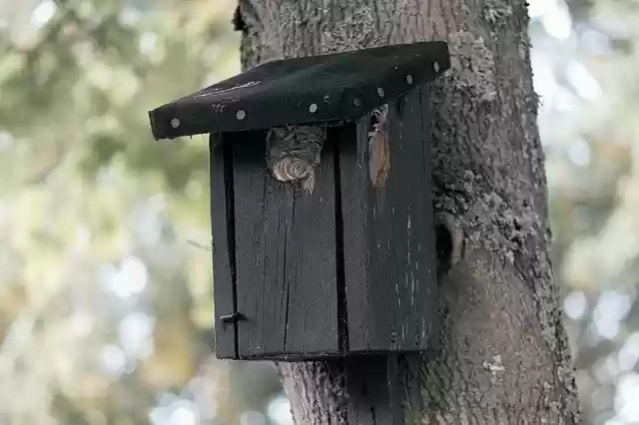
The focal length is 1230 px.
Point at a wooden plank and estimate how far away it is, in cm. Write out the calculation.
Position in the image: (389, 235)
Edges: (387, 349), (393, 102)
Apparent size = sqrt((393 - 387)**2 + (349 - 102)**2) = 247 px
Physical size ~ 23.4 cm
Depth = focal length * physical size / apparent size = 1230 * 23.4 / 247 = 116.5 cm
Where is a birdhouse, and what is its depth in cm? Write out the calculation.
Position in the image: (323, 212)
Edges: (320, 57), (320, 356)
Apparent size = 356 - 57 = 299 px
Physical size ~ 28.0 cm
Depth = focal length * physical size / apparent size = 1230 * 28.0 / 299 = 115.2 cm
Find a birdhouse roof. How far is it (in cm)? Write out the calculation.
Position in the image: (302, 90)
Edges: (152, 123), (448, 60)
Apparent size = sqrt((448 - 152)**2 + (123 - 60)**2) = 303 px
Physical size ~ 28.1 cm
Depth = focal length * physical size / apparent size = 1230 * 28.1 / 303 = 114.1 cm
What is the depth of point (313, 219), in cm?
113.9
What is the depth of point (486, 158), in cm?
128.8
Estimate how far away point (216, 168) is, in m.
1.196
